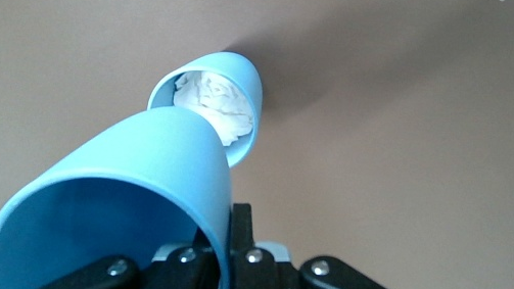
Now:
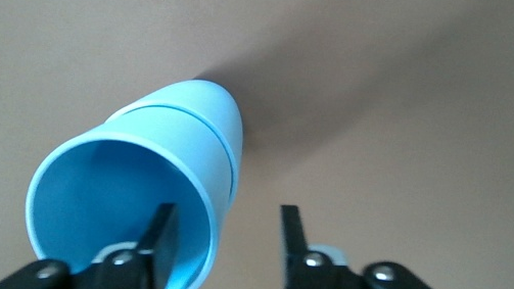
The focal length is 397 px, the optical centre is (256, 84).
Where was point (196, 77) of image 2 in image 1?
[224, 49]
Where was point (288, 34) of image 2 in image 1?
[298, 11]
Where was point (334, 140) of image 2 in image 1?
[339, 99]
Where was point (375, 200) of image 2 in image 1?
[375, 148]
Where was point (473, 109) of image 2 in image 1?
[456, 70]
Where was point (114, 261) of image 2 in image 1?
on the gripper
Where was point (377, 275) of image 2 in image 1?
on the gripper
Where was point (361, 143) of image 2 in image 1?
[361, 101]
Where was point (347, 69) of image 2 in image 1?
[348, 39]
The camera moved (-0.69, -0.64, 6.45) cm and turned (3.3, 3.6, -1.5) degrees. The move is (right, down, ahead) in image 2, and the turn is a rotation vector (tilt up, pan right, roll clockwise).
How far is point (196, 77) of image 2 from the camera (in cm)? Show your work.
In image 1: (224, 49)
Lens distortion: small
With the camera's turn undone = (224, 49) rotated by (-3.3, -3.6, 1.5) degrees = (200, 71)
Parallax in y = 71 - 77 = -6 px, too small to triangulate
Depth by eye ≈ 30.1 cm
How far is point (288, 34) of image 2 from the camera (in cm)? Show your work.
In image 1: (298, 11)
Lens distortion: small
With the camera's turn undone = (298, 11) rotated by (-3.3, -3.6, 1.5) degrees = (274, 35)
Parallax in x = 274 - 288 = -14 px
Pixels from centre = 274 - 256 = 18 px
Depth = (focal length · move right - pixels from centre · move ahead) / parallax = (397 · (-0.69) - 18 · 6.45) / (-14) = (-273.93 - 116.1) / (-14) = -390.03 / (-14) = 27.9 cm
